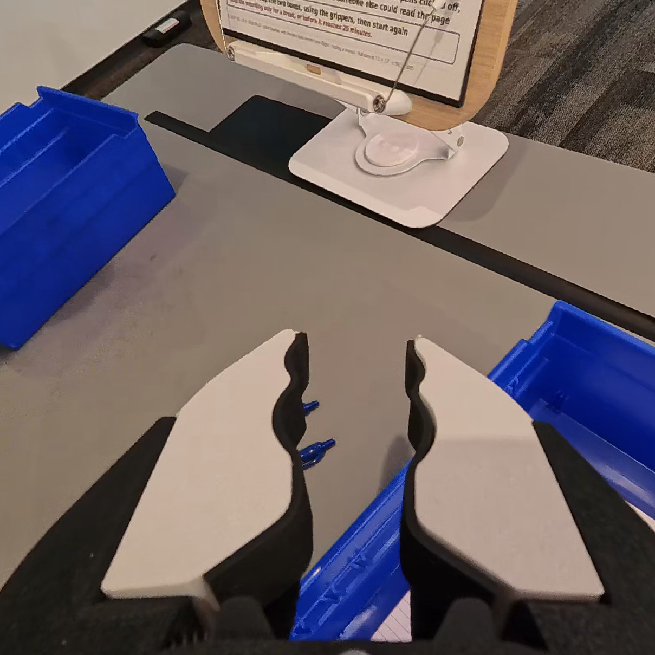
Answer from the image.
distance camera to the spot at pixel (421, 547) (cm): 7
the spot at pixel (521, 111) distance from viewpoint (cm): 167
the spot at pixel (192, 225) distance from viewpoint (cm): 56
